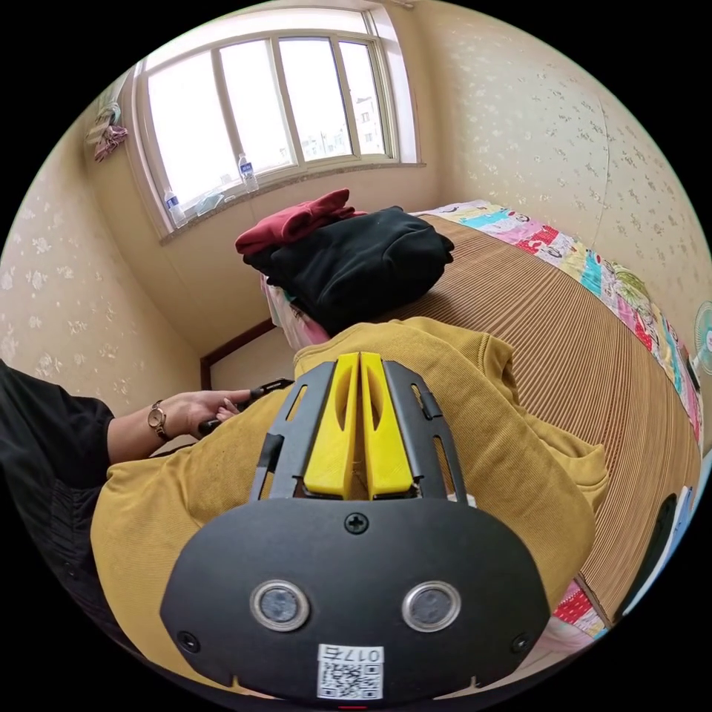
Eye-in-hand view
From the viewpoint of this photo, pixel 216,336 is 136 cm away.
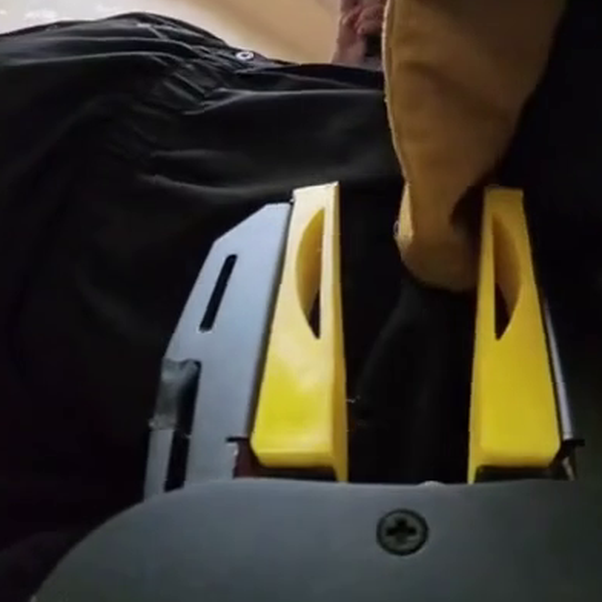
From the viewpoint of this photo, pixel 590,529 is 4 cm away.
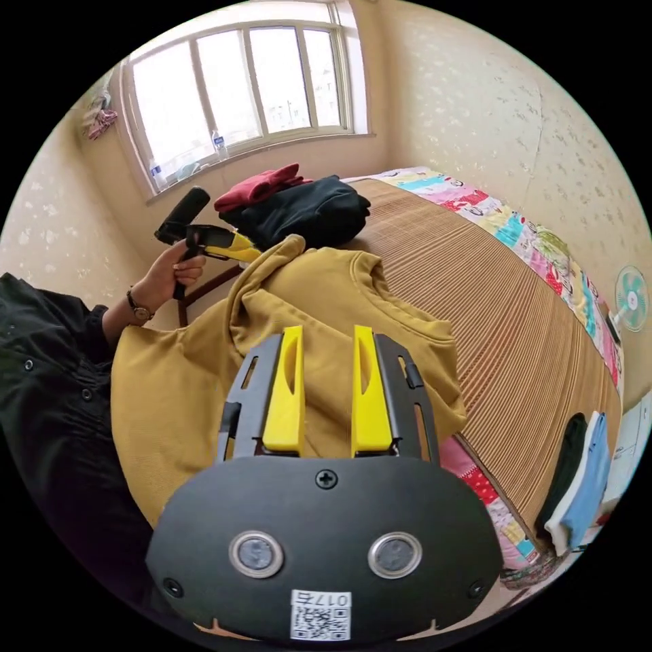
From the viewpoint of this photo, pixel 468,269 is 53 cm away.
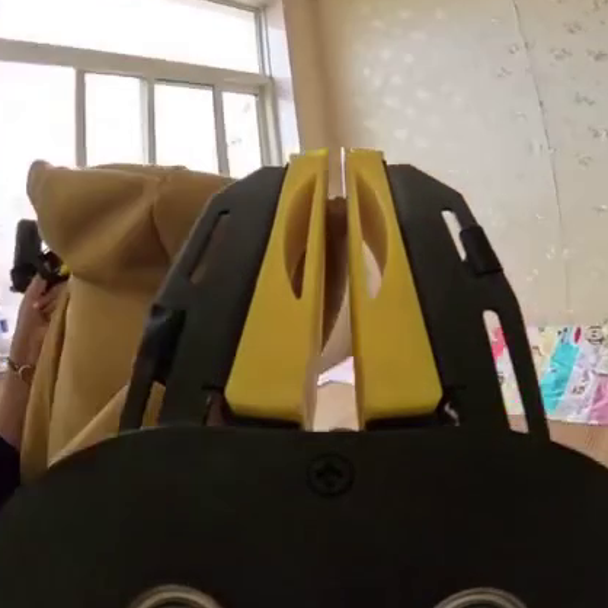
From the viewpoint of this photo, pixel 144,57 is 201 cm away.
